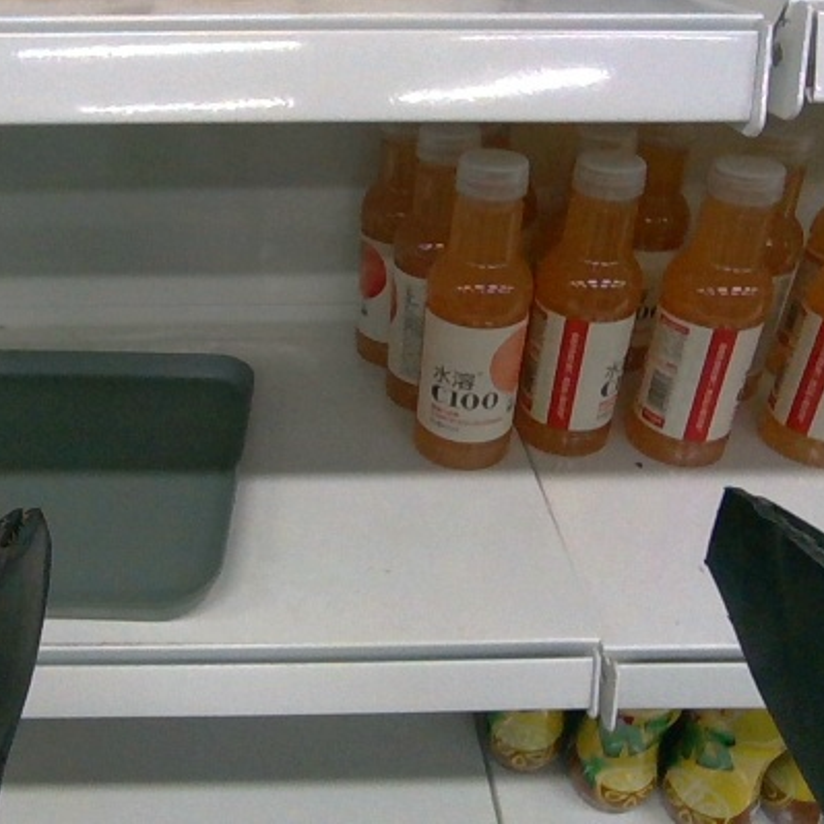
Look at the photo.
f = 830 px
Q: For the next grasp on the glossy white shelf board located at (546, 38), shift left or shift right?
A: I'm going with right.
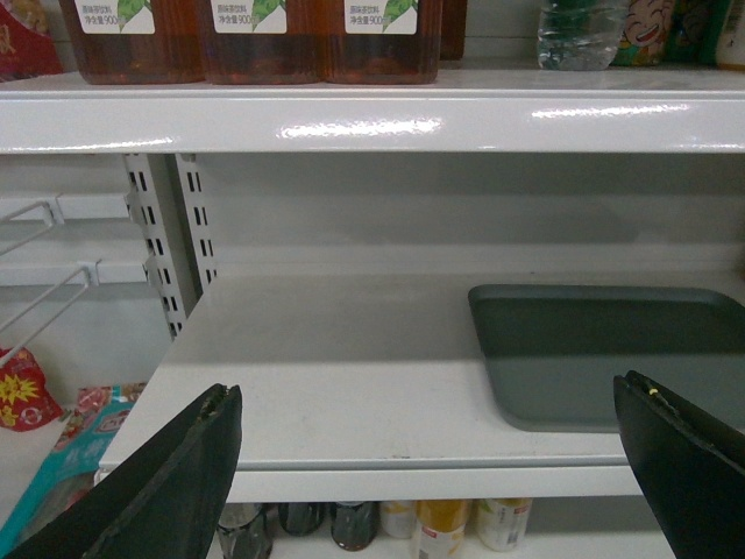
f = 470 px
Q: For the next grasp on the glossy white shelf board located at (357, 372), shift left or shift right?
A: I'm going with left.
